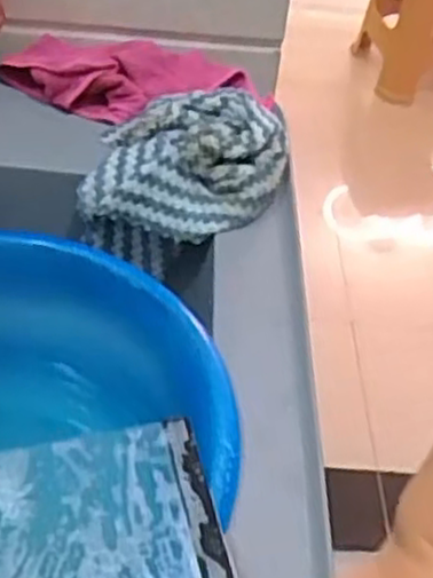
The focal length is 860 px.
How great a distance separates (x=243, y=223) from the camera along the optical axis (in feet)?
2.115

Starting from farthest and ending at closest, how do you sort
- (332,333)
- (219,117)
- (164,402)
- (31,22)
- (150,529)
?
(332,333) > (31,22) > (219,117) > (164,402) > (150,529)

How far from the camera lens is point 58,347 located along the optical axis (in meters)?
0.637

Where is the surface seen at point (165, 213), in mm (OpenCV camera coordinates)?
(-39, -59, 658)

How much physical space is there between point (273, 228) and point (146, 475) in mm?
249

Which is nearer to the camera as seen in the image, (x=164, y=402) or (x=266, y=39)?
(x=164, y=402)

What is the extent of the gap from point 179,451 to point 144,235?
24.1 centimetres

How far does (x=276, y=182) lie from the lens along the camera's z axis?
66.5 centimetres

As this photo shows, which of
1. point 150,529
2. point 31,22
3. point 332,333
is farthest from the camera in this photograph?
point 332,333

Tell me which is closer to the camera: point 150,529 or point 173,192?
point 150,529

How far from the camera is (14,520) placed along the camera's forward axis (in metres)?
0.436

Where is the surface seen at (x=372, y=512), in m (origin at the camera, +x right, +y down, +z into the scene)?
(0.247, 0.351, 1.412)

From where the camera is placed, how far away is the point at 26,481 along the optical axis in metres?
0.454

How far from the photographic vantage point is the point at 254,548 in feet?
1.516

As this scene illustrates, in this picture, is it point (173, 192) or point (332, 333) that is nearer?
point (173, 192)

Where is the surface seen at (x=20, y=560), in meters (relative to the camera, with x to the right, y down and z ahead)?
(-0.094, 0.129, 0.422)

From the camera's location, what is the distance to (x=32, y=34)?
782 mm

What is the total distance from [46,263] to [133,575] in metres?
0.261

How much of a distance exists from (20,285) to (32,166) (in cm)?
10.8

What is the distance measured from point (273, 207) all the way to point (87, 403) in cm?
20.2

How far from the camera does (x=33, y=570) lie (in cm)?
41.9

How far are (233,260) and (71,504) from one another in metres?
0.231

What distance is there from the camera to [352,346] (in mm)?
1604
